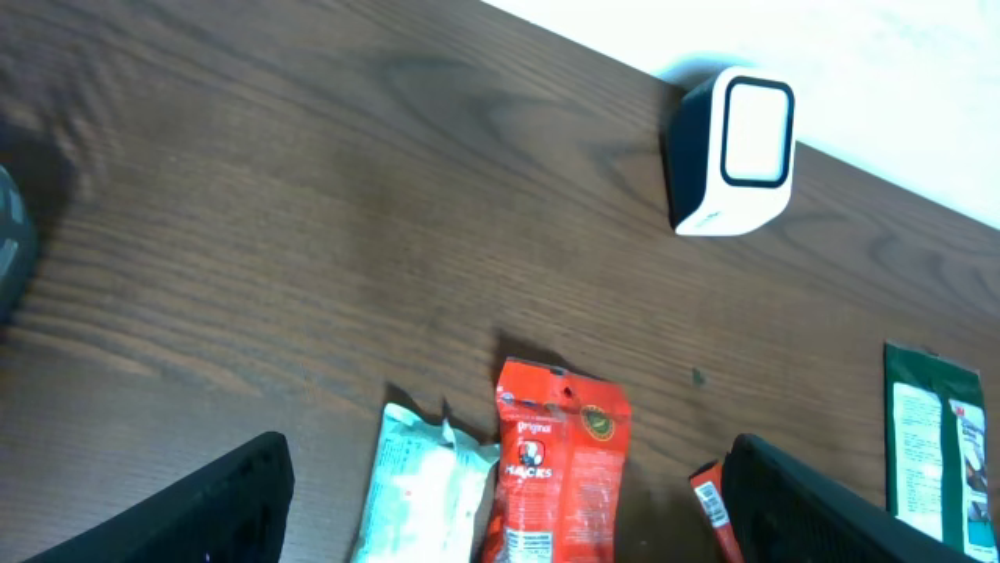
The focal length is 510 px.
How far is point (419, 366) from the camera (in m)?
0.357
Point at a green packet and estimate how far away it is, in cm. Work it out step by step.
Pixel: (432, 460)
Opposite edges: (371, 482), (476, 505)
Size in the image = √((476 - 371)² + (505 - 482)²) = 107 px
Physical size ≈ 6.7 cm
Distance from the camera = focal length · physical size / size in the image = 510 · 6.7 / 107 = 31.9 cm
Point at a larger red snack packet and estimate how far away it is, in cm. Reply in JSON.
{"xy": [564, 408], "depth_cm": 35.4}
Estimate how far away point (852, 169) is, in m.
0.551
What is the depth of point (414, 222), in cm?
37.6
